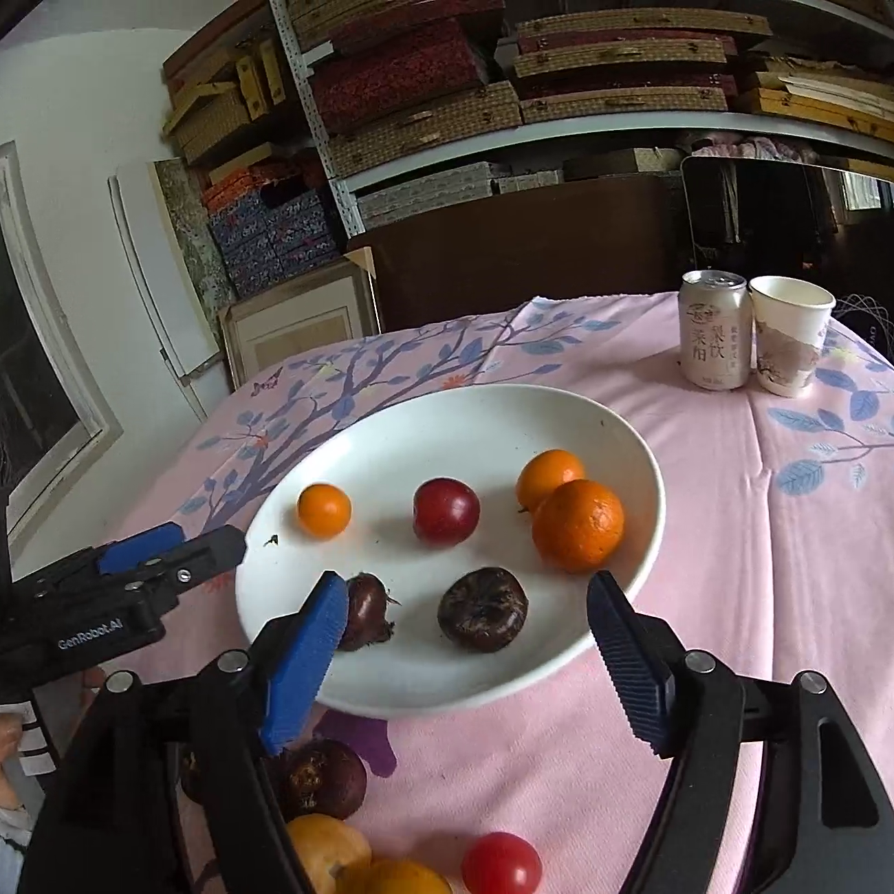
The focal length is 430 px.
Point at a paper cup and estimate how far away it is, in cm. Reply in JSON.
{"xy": [790, 334], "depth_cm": 23.5}
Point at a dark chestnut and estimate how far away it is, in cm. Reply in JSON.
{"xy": [318, 776], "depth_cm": 13.7}
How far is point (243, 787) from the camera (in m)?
0.044
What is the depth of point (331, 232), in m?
1.154
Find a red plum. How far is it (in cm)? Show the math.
Location: (447, 511)
Edges: (446, 478), (446, 547)
Size in the image = 547 − 478 = 69 px
True size ≈ 3.8 cm
Depth = focal length × true size / size in the image = 430 × 3.8 / 69 = 23.7 cm
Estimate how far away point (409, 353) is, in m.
0.504
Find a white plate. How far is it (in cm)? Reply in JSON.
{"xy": [467, 427], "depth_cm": 32.8}
